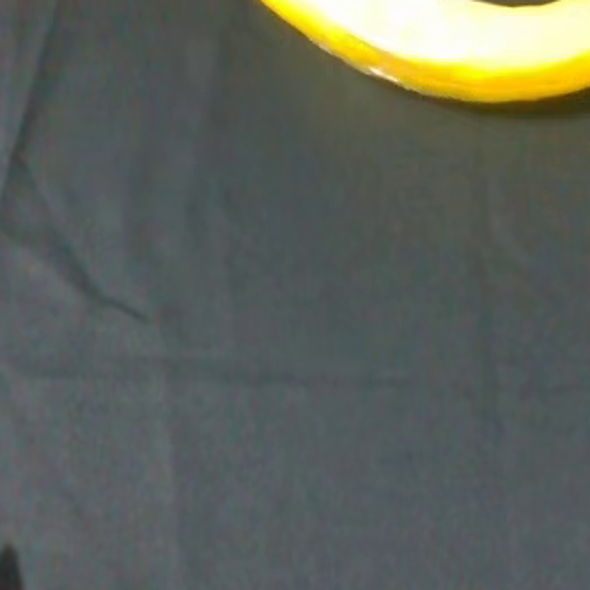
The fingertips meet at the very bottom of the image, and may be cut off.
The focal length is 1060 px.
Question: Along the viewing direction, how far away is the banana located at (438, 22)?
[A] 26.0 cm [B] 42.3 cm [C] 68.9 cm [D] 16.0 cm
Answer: B

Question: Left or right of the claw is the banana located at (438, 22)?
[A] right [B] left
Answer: A

